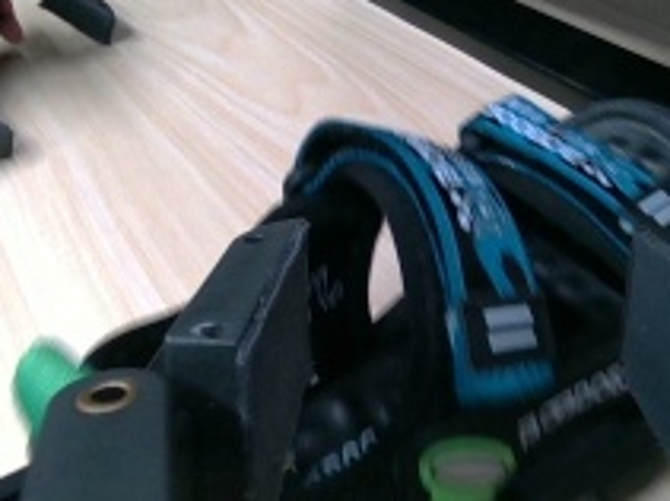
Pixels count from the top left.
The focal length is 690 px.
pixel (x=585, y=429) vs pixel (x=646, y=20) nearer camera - pixel (x=585, y=429)
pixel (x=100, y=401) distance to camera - 2.7 inches
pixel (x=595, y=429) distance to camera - 5.1 inches
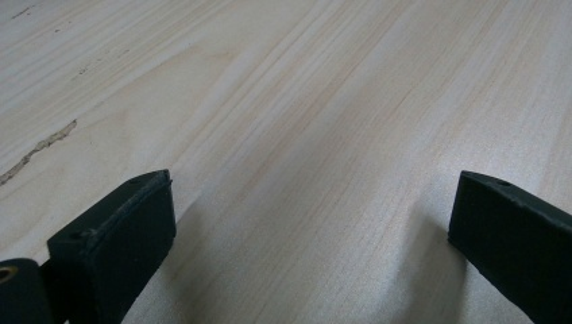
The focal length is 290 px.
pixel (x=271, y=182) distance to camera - 4.4 inches
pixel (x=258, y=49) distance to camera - 5.7 inches
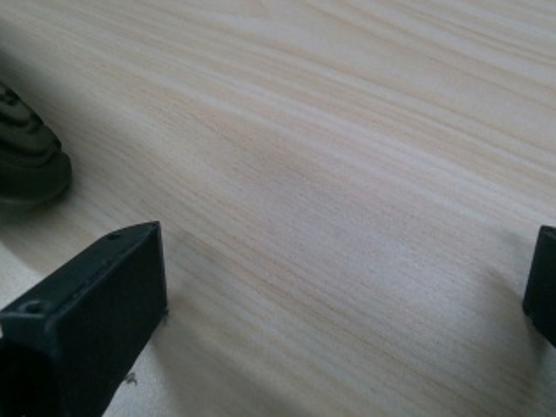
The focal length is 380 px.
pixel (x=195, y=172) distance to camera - 4.8 inches
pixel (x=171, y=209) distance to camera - 4.6 inches
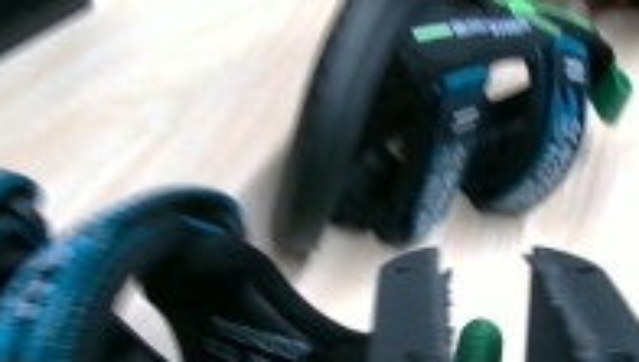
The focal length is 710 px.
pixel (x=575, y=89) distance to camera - 9.8 inches
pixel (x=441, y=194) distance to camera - 9.5 inches
